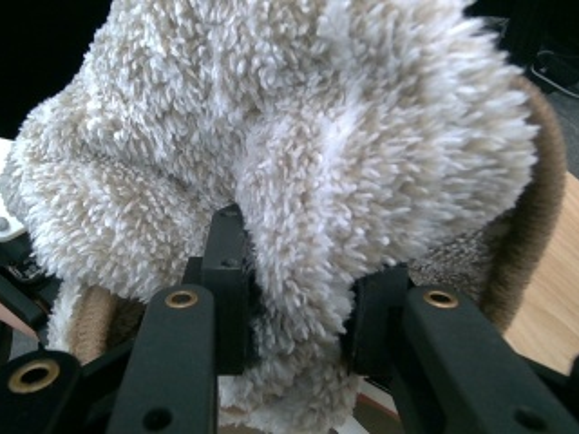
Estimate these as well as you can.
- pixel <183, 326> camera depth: 2.5 in
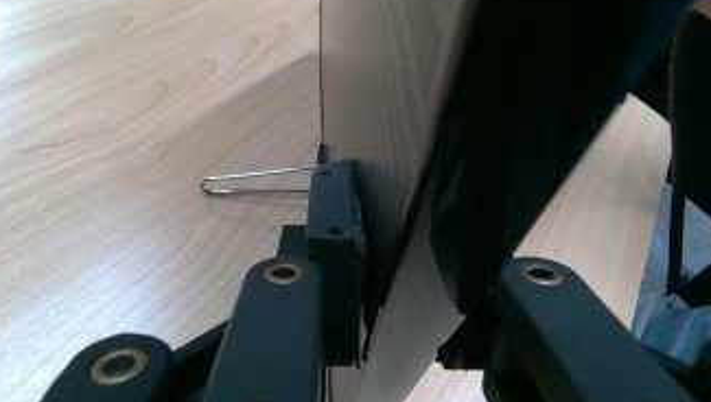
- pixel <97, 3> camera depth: 12.7 in
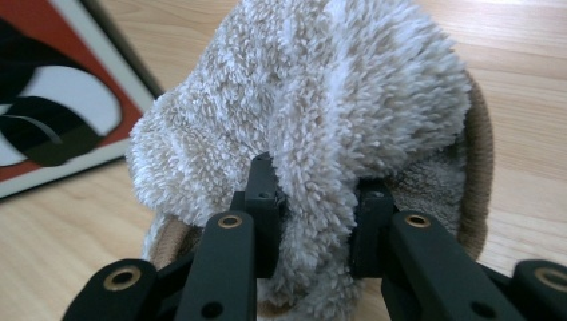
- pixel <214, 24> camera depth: 8.6 in
